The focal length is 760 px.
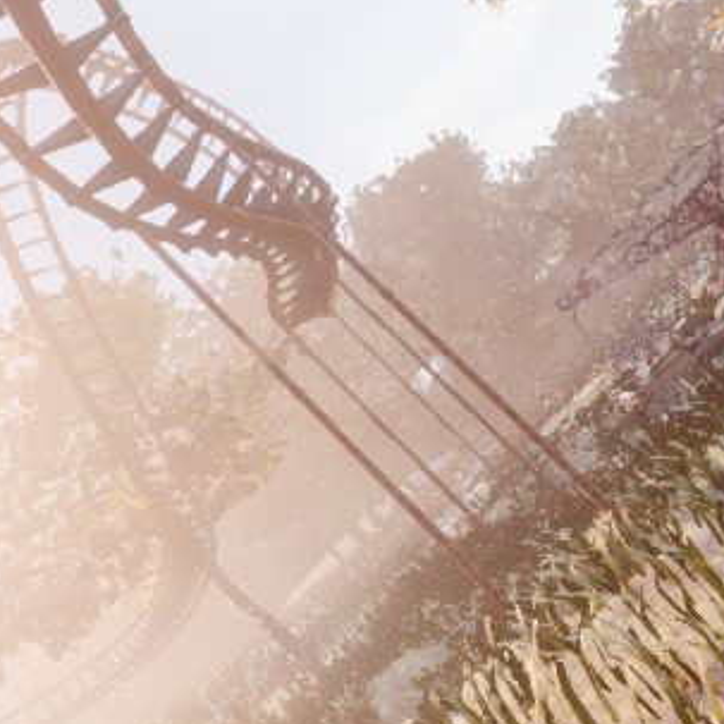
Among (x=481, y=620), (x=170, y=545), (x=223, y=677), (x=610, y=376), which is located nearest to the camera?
(x=481, y=620)

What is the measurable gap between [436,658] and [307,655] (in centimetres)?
1502

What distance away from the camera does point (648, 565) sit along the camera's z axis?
10075mm

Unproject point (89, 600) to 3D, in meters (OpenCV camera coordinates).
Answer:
(-10.29, 8.99, 30.34)

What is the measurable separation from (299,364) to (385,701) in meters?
59.9

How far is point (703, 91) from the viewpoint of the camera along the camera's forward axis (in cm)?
6817

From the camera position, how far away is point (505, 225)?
244 feet

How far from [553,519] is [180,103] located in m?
15.6

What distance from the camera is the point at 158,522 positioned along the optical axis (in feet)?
96.4

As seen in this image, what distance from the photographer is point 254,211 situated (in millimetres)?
14191

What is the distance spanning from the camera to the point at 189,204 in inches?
463

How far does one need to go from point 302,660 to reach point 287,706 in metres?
9.29

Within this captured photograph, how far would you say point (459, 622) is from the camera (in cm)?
1903

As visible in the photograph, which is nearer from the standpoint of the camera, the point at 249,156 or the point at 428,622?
the point at 249,156

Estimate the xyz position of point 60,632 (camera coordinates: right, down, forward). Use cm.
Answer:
(-1110, 992, 2971)

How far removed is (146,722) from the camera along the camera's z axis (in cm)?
5799

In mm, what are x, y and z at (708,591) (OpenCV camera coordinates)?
(3801, 2483, 8325)

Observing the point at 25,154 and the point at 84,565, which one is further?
the point at 84,565

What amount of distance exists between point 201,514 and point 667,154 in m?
60.6

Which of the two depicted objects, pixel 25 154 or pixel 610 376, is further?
pixel 610 376

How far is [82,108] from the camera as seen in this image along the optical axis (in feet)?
31.6

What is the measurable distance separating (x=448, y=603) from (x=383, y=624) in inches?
117

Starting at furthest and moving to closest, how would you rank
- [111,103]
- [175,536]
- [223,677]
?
1. [223,677]
2. [175,536]
3. [111,103]
